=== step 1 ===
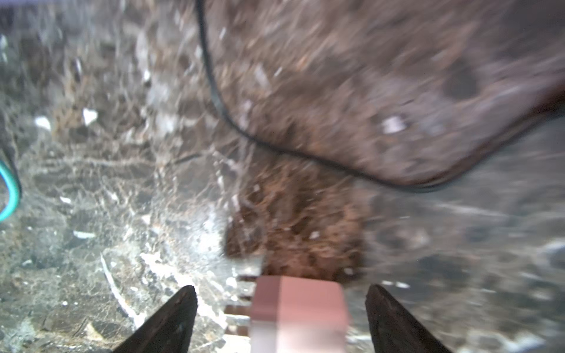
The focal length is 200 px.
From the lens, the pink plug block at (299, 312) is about 8.9 centimetres away.
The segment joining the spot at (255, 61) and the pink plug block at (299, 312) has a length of 10.7 centimetres.
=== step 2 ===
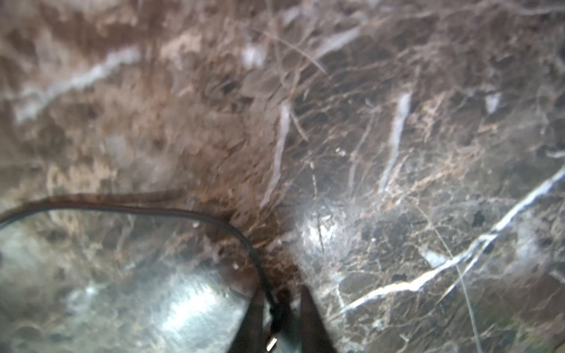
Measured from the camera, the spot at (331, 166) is 8.8 centimetres away.
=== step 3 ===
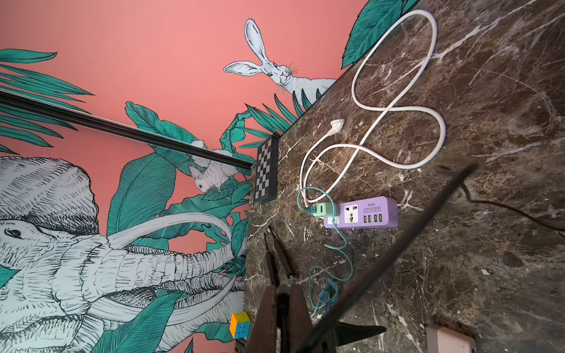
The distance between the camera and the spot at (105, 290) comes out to 65.1 centimetres.
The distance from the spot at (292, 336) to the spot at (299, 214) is 55.0 centimetres.
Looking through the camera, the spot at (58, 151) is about 68.9 centimetres away.
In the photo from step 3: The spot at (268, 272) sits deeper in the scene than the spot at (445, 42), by 34.9 centimetres.
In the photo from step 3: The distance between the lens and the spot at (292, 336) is 6.5 centimetres.
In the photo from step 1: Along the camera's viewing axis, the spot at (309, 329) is 8.8 centimetres out.
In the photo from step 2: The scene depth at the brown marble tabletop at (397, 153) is 9.1 centimetres.
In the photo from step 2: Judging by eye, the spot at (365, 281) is 10.5 centimetres from the camera.
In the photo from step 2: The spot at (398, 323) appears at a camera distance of 11.4 centimetres.
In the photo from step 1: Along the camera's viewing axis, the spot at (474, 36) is 7.9 centimetres out.
